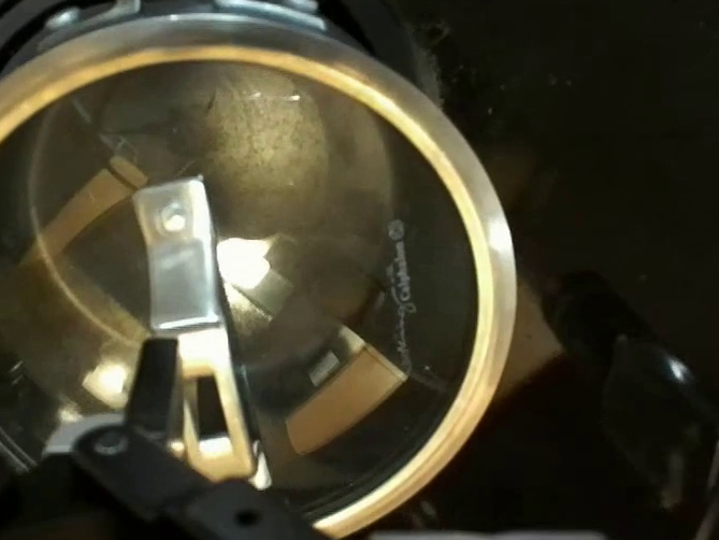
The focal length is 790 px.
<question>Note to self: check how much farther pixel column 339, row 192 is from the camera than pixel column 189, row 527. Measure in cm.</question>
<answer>Approx. 24.9 centimetres.</answer>
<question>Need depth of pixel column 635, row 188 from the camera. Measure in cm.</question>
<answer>Approx. 36.8 centimetres.</answer>
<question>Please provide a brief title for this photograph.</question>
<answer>Glass Lid with Metal Handle</answer>
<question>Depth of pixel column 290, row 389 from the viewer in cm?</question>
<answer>Approx. 35.7 centimetres.</answer>
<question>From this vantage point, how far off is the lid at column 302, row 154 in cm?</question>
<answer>Approx. 32.9 centimetres.</answer>
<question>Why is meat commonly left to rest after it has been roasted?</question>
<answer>Resting helps the meat retain its juices when it is carved.</answer>
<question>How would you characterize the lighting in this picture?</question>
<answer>The scene is rather dim, with bright, warm reflections on the shiny surfaces.</answer>
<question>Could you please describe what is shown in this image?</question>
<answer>The image shows a round, transparent lid with a metal rim and a metal handle, viewed from above on a dark surface, with parts of a black gripper at the lower edge.</answer>
